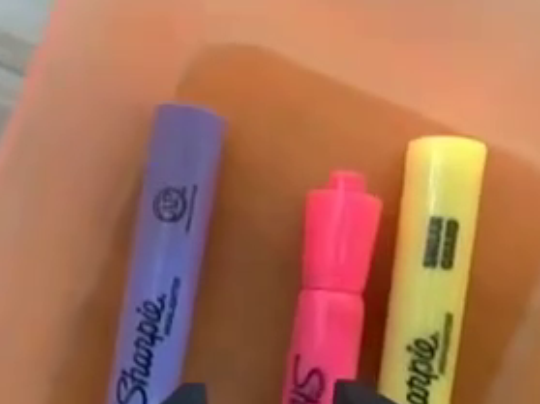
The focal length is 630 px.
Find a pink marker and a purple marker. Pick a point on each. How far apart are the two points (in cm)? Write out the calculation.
Pink marker: at (345, 209), depth ≈ 14.7 cm
Purple marker: at (186, 142), depth ≈ 14.8 cm
Difference in the image plane ≈ 4.1 cm
Depth difference = 14.8 - 14.7 = 0.1 cm
Straight-line distance = √(difference in the image plane² + depth difference²) = √(4.1² + 0.1²) = 4.1 cm
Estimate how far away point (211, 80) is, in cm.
16.6
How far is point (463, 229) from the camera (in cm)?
14.5
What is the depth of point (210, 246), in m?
0.167
